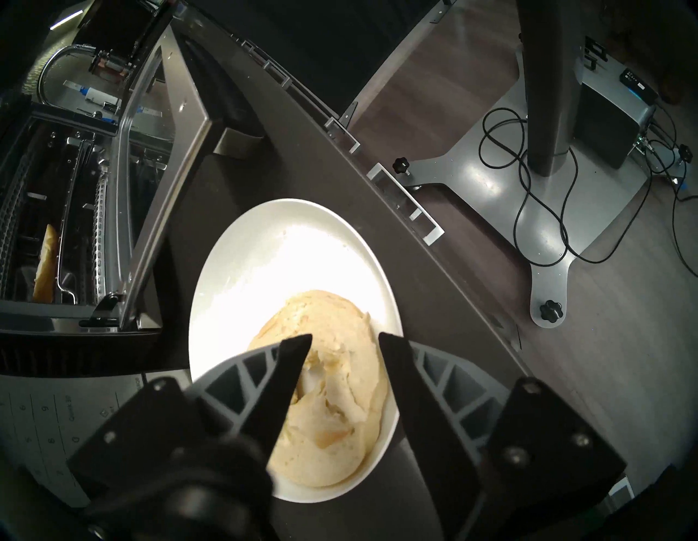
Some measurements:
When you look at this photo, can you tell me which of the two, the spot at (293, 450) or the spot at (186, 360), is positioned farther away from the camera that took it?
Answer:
spot at (186, 360)
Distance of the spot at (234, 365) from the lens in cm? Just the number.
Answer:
9.1
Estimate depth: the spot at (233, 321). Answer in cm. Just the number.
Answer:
19.3
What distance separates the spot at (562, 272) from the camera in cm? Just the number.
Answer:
68.2
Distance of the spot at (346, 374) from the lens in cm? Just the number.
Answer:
12.3
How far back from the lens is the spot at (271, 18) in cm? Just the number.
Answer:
80.1
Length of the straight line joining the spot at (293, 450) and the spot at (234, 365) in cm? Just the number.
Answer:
7.6
